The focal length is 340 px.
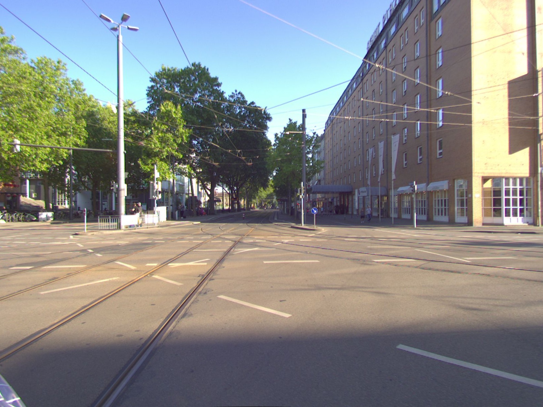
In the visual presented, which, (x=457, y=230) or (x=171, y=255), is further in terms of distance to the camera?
(x=457, y=230)

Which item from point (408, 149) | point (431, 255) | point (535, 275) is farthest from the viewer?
point (408, 149)

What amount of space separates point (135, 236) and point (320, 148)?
2078cm

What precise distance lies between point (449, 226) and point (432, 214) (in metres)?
4.50

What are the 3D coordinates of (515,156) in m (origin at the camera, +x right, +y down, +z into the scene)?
(19.29, -3.59, 27.87)

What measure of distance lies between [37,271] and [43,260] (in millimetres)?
2130

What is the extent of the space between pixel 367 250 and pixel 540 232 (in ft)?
59.5

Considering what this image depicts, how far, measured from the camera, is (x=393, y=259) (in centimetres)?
1006

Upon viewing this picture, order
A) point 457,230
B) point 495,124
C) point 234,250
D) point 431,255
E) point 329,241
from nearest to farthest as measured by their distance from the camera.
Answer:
point 431,255 < point 234,250 < point 329,241 < point 457,230 < point 495,124

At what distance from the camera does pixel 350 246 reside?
44.0 feet

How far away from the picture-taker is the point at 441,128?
32266 millimetres

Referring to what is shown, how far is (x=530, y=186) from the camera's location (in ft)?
93.5

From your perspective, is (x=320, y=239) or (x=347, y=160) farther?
(x=347, y=160)

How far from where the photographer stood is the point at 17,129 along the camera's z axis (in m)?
29.2

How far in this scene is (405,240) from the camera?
16.4 metres

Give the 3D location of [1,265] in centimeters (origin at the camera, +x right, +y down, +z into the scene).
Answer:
(-741, 166, 893)

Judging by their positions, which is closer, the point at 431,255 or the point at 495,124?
the point at 431,255

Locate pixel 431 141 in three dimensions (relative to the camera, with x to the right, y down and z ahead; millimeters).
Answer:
(15619, -5928, 33937)

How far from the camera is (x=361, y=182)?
192 ft

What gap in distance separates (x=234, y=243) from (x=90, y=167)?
39648 millimetres

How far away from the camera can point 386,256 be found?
10.8 metres

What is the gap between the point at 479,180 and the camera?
27375 mm

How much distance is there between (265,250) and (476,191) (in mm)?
22260
